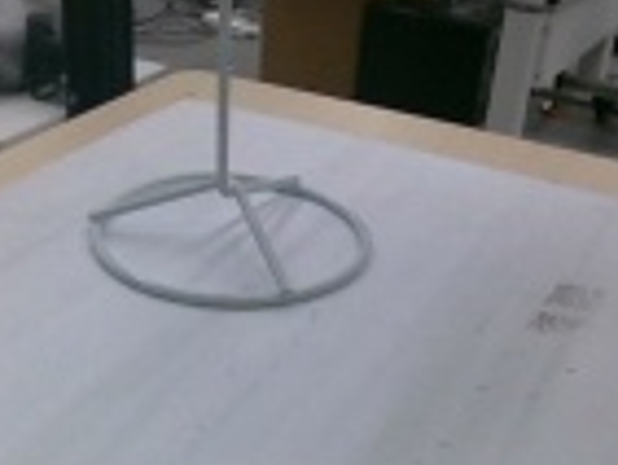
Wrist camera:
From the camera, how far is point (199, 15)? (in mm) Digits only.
3255
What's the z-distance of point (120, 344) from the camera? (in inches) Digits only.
15.1
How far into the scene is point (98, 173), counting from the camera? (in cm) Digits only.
53.3
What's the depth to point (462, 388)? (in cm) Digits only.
37.6
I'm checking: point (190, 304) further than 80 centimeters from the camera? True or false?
false
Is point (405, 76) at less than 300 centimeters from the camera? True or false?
true
